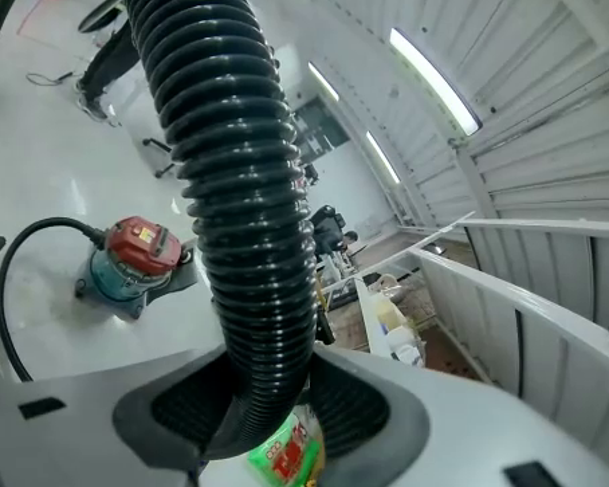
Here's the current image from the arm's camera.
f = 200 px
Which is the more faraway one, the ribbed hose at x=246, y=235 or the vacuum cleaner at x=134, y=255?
the vacuum cleaner
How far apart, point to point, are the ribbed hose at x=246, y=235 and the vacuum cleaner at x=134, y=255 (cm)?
about 79.6 centimetres
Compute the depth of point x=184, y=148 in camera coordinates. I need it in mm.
about 57 millimetres
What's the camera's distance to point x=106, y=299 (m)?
about 0.640 metres
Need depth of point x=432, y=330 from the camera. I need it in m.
about 1.372 metres
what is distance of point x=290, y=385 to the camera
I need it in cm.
about 9.0 centimetres
